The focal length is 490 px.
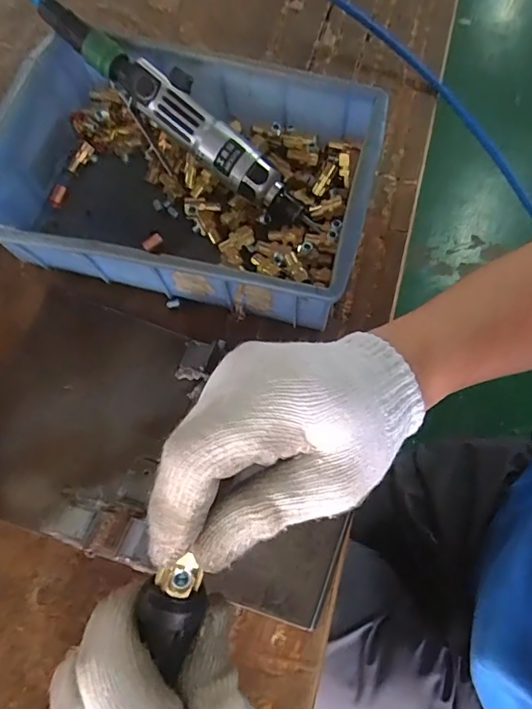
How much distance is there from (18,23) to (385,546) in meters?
0.683

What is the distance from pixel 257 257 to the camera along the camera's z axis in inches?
17.32

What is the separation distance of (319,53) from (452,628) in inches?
23.73

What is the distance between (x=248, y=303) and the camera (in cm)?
41.1

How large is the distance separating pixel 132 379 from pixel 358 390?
0.808ft

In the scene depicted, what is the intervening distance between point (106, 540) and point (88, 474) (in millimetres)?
51

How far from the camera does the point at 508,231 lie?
4.294 feet

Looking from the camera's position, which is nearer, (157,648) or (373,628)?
(157,648)

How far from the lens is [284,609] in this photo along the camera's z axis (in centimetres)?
33.5

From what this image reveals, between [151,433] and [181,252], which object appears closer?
[151,433]

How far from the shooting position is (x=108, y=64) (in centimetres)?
43.5

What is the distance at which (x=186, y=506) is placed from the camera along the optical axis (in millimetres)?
189

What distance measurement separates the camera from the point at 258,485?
0.678 ft

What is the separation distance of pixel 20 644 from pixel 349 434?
30.7 centimetres

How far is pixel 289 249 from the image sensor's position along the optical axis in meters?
0.430

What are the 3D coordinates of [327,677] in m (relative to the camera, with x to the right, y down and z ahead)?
(0.056, 0.288, 0.416)

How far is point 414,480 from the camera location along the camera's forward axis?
1.670ft

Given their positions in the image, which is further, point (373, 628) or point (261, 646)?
point (373, 628)

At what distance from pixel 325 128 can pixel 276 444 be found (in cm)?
36.1

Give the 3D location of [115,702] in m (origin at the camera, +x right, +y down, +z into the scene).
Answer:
(-0.053, 0.126, 0.177)

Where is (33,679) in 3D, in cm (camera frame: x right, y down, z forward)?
(-15.7, 22.6, 34.9)

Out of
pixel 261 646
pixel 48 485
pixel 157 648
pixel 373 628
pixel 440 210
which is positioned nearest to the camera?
pixel 157 648

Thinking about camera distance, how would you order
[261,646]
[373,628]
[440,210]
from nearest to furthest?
1. [261,646]
2. [373,628]
3. [440,210]
